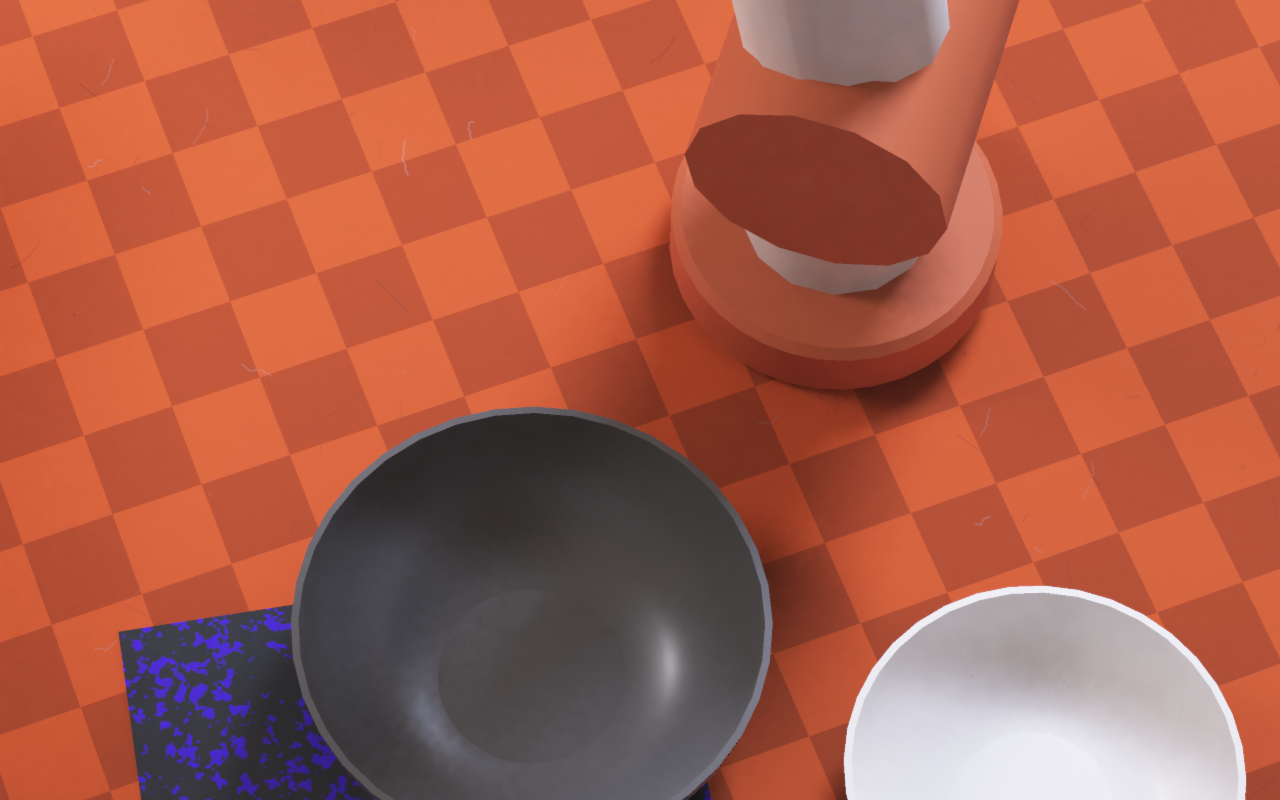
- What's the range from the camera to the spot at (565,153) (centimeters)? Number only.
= 185
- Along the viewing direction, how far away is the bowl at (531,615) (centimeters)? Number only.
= 174
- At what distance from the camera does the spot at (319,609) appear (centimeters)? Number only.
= 170
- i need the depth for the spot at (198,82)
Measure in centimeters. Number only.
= 186
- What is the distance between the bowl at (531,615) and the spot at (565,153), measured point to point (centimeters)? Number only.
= 23
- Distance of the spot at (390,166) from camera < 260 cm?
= yes
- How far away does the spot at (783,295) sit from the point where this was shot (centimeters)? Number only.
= 178
